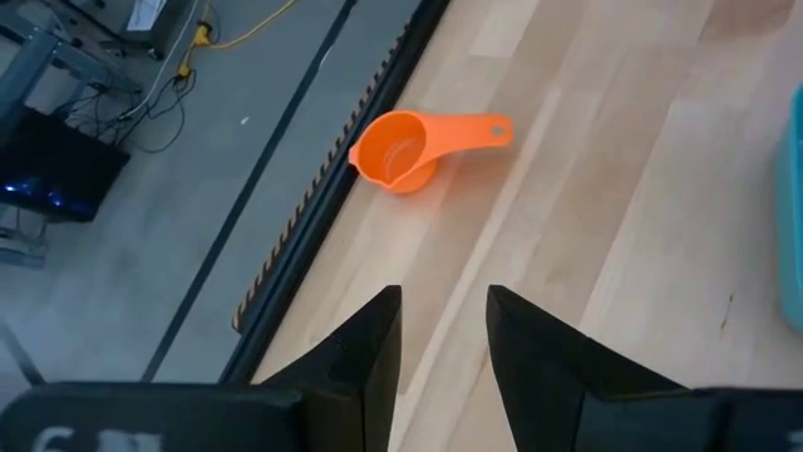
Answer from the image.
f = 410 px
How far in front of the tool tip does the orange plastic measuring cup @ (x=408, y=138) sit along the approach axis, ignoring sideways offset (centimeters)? Approx. 30 centimeters.
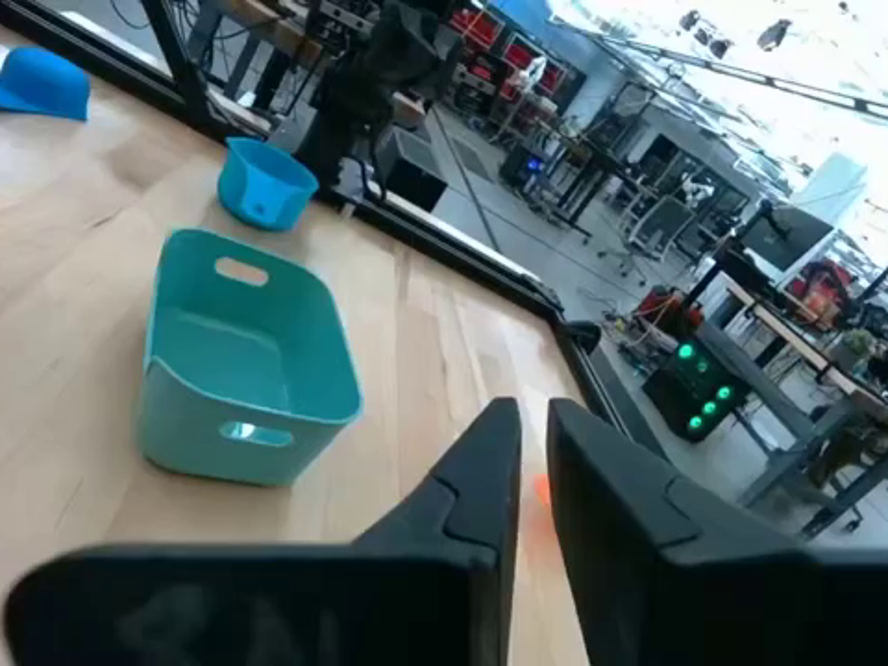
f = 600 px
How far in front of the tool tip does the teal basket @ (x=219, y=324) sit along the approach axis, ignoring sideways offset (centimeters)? Approx. 27 centimeters.
